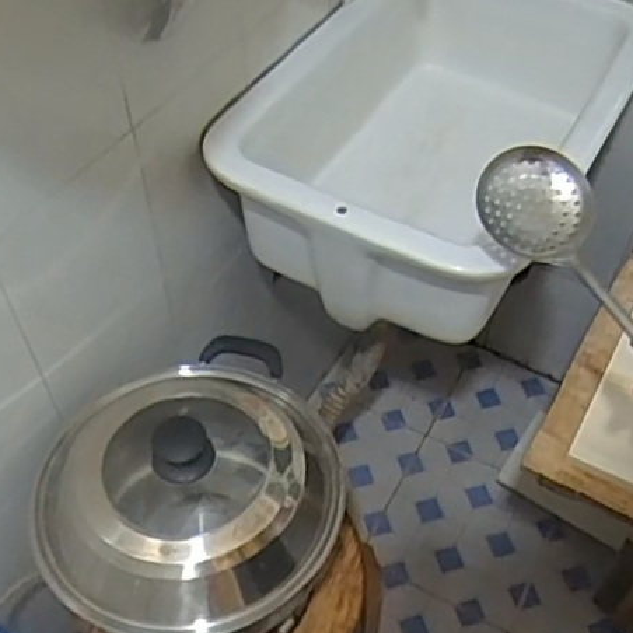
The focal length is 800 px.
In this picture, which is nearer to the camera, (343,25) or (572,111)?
(343,25)

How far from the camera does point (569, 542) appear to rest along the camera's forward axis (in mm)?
1377

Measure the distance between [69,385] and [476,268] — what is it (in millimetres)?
429

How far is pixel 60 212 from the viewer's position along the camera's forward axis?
762 mm

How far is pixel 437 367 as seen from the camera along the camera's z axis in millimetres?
1603

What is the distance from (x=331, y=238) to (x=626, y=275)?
0.45 m

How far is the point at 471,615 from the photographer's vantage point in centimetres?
132.1

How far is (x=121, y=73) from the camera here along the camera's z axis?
0.76 metres

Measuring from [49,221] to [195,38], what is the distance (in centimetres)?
23.8

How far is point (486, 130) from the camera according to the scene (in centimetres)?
116.3

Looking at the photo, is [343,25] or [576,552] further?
[576,552]

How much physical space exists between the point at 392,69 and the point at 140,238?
452 millimetres

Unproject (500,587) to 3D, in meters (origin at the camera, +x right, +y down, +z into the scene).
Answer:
(0.319, 0.470, 1.351)

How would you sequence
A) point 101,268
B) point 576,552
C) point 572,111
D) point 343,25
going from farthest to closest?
point 576,552 > point 572,111 > point 343,25 > point 101,268

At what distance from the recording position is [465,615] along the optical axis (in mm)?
1321

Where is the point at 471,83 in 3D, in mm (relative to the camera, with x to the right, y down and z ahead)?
(226, -336, 1171)

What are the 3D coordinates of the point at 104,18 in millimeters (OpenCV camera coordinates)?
(-181, -255, 721)

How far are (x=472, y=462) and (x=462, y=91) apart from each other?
2.236ft

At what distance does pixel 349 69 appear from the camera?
107.1 centimetres

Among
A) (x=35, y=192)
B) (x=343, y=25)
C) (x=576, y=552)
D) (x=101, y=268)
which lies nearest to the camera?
(x=35, y=192)

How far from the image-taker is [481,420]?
1.54m

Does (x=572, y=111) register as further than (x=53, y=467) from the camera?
Yes

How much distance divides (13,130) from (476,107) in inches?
27.83
